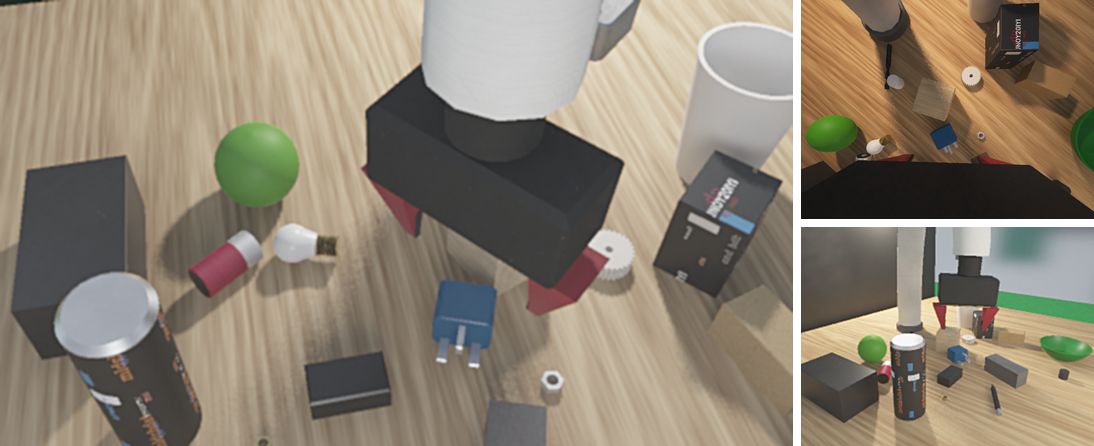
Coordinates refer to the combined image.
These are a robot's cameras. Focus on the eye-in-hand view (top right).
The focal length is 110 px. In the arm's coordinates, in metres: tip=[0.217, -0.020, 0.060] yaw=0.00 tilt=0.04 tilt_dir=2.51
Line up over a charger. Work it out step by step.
Charger: at (944, 137)
Going straight down, the gripper lands at: (947, 144)
Error right in the image ≈ -0.004 m
Error up in the image ≈ 0.011 m
Image right, in the arm's axes = (cos(yaw), sin(yaw)) = (cos(0.00), sin(0.00)) = (1.000, 0.000)
Image up, in the arm's axes = (-sin(yaw), cos(yaw)) = (0.000, 1.000)
Move = error right · image right + error up · image up = -0.004 · (1.000, 0.000) + 0.011 · (0.000, 1.000) = (-0.004, 0.011) m
Target = tip + move = (0.217, -0.020) + (-0.004, 0.011) = (0.213, -0.009) m
Distance to move = √((-0.004)² + 0.011²) = 0.012 m
Lined up before moving (within 0.02 m)? 0.012 < 0.02, so yes
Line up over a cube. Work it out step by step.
Cube: at (933, 98)
Going straight down, the gripper lands at: (947, 144)
Error right in the image ≈ -0.022 m
Error up in the image ≈ 0.078 m
Image right, in the arm's axes = (cos(yaw), sin(yaw)) = (cos(0.00), sin(0.00)) = (1.000, 0.000)
Image up, in the arm's axes = (-sin(yaw), cos(yaw)) = (0.000, 1.000)
Move = error right · image right + error up · image up = -0.022 · (1.000, 0.000) + 0.078 · (0.000, 1.000) = (-0.022, 0.078) m
Target = tip + move = (0.217, -0.020) + (-0.022, 0.078) = (0.195, 0.058) m
Distance to move = √((-0.022)² + 0.078²) = 0.081 m
Lined up before moving (within 0.02 m)? 0.081 ≥ 0.02, so no
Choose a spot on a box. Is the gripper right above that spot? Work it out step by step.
Box: at (1012, 35)
Going straight down, the gripper lands at: (947, 144)
Error right in the image ≈ 0.087 m
Error up in the image ≈ 0.165 m
Image right, in the arm's axes = (cos(yaw), sin(yaw)) = (cos(0.00), sin(0.00)) = (1.000, 0.000)
Image up, in the arm's axes = (-sin(yaw), cos(yaw)) = (0.000, 1.000)
Move = error right · image right + error up · image up = 0.087 · (1.000, 0.000) + 0.165 · (0.000, 1.000) = (0.087, 0.165) m
Target = tip + move = (0.217, -0.020) + (0.087, 0.165) = (0.304, 0.145) m
Distance to move = √(0.087² + 0.165²) = 0.187 m
Lined up (within 0.02 m)? 0.187 ≥ 0.02, so no
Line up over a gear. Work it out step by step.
Gear: at (972, 73)
Going straight down, the gripper lands at: (947, 144)
Error right in the image ≈ 0.044 m
Error up in the image ≈ 0.132 m
Image right, in the arm's axes = (cos(yaw), sin(yaw)) = (cos(0.00), sin(0.00)) = (1.000, 0.000)
Image up, in the arm's axes = (-sin(yaw), cos(yaw)) = (0.000, 1.000)
Move = error right · image right + error up · image up = 0.044 · (1.000, 0.000) + 0.132 · (0.000, 1.000) = (0.044, 0.132) m
Target = tip + move = (0.217, -0.020) + (0.044, 0.132) = (0.261, 0.112) m
Distance to move = √(0.044² + 0.132²) = 0.139 m
Lined up before moving (within 0.02 m)? 0.139 ≥ 0.02, so no
